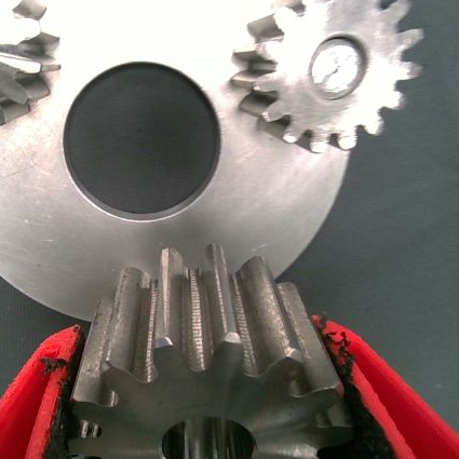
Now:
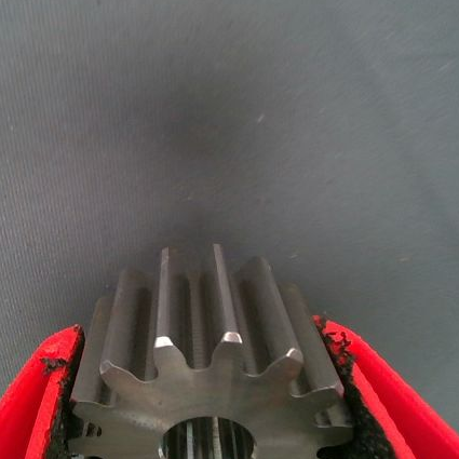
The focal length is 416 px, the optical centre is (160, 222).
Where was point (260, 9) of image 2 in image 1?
[458, 317]
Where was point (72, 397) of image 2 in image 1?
on the gripper
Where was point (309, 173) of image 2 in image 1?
[455, 413]
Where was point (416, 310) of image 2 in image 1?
out of view
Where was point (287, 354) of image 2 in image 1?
on the gripper
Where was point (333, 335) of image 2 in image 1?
on the gripper
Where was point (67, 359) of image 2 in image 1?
on the gripper
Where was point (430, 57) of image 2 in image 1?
out of view
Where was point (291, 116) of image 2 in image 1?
[455, 378]
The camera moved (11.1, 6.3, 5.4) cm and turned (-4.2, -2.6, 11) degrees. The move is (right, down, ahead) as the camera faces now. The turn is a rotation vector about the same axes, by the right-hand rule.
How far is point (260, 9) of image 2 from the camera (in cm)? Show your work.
In image 1: (458, 317)
Lens distortion: too large to triangulate
Estimated depth ≈ 11.8 cm
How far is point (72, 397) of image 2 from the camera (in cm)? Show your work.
In image 1: it moves with the camera, so can't triangulate
Estimated depth ≈ 7.0 cm
